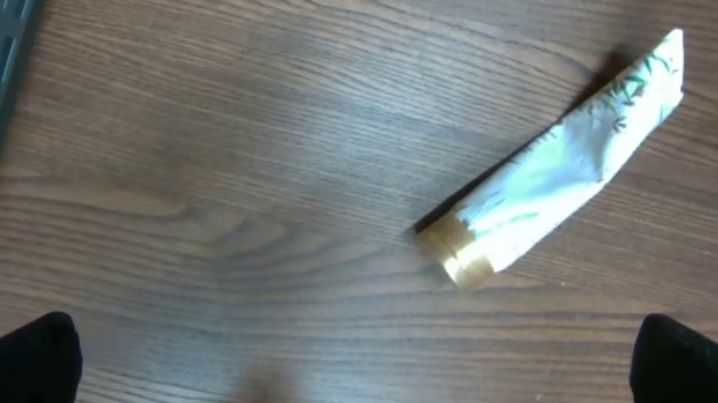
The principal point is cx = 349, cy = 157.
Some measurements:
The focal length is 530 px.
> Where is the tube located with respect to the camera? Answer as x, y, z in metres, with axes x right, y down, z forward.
(0.143, 0.004, 0.343)
